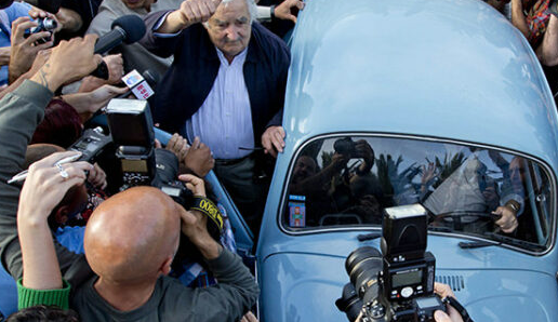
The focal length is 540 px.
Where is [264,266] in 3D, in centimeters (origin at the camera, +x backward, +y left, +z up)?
(-298, 8, -59)

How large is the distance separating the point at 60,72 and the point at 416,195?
1.85m

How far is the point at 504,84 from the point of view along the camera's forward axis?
3.27m

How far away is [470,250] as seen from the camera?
9.44 ft

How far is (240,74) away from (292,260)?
1.33 meters

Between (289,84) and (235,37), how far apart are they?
447 mm

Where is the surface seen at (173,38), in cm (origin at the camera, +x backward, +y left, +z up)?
(-347, 66, 77)

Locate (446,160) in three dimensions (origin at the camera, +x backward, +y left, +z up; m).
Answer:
(-2.90, -0.92, 0.00)

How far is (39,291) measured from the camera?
192cm

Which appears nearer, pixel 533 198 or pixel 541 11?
pixel 533 198

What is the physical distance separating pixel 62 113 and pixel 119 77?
0.48m

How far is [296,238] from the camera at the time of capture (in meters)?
3.00

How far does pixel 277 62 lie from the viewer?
3615 mm

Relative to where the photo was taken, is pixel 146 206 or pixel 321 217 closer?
pixel 146 206

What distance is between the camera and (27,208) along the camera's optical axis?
192 centimetres

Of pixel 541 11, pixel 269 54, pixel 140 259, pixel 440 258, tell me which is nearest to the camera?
pixel 140 259

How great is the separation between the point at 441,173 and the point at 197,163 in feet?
4.42

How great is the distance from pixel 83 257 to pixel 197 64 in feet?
5.58

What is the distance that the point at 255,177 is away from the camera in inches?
146

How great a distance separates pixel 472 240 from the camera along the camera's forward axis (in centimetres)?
289

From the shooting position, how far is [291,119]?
3.22 metres

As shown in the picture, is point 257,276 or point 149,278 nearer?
point 149,278

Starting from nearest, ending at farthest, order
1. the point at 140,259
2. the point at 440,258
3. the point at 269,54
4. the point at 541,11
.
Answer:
the point at 140,259 → the point at 440,258 → the point at 269,54 → the point at 541,11
